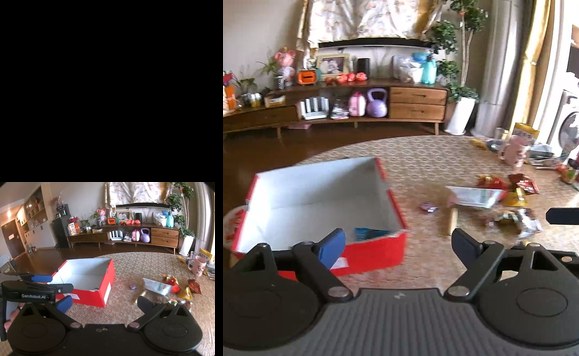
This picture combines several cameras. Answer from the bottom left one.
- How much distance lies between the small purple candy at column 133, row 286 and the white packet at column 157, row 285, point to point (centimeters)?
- 11.9 cm
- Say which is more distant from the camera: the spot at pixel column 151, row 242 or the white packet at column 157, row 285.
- the spot at pixel column 151, row 242
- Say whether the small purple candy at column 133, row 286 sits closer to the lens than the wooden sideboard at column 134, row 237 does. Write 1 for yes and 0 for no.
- 1
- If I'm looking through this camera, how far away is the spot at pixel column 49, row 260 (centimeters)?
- 220.8 cm
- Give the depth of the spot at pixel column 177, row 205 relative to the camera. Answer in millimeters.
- 1004 mm
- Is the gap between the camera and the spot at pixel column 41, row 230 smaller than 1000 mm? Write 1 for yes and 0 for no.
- 0
